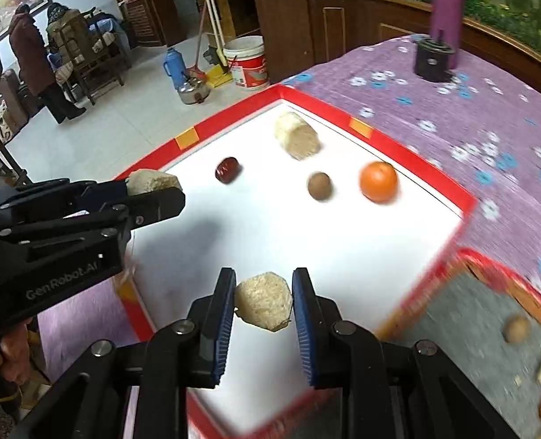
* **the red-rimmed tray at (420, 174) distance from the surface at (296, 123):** 12.4 centimeters
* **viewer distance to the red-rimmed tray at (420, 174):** 22.0 centimeters
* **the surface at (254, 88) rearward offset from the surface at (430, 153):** 151.1 centimeters
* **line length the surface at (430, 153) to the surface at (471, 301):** 16.5 centimeters
